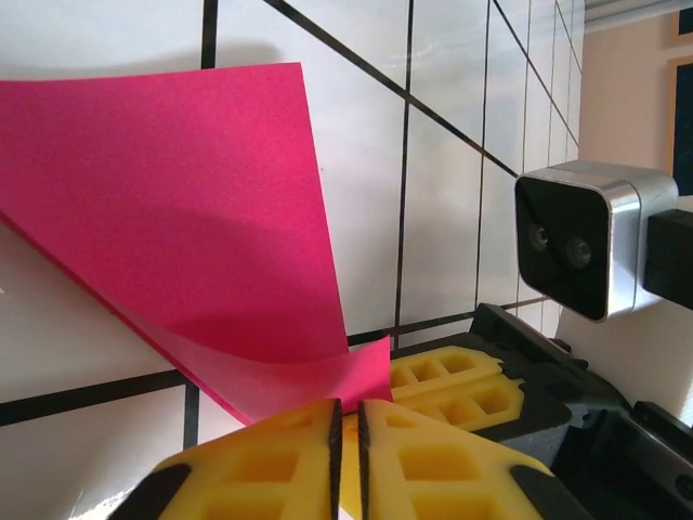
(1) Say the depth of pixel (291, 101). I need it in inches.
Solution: Approximately 4.6 in
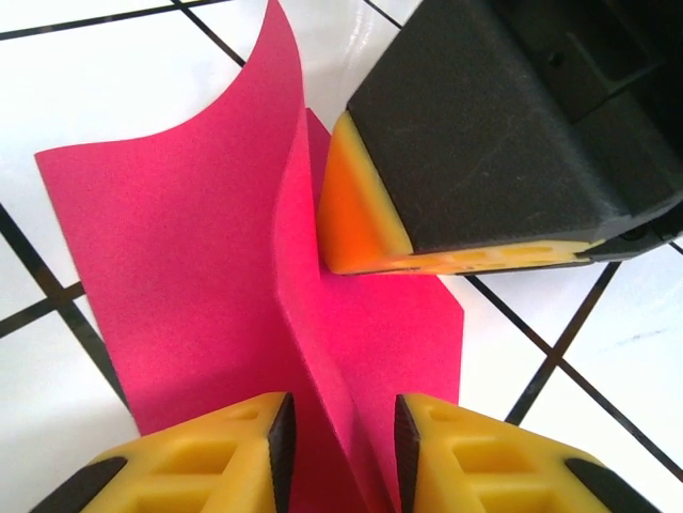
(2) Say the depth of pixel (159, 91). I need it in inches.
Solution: Approximately 5.8 in
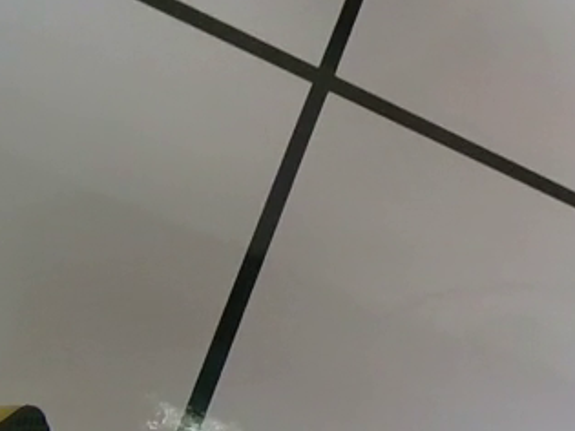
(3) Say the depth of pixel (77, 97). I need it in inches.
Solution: Approximately 5.7 in
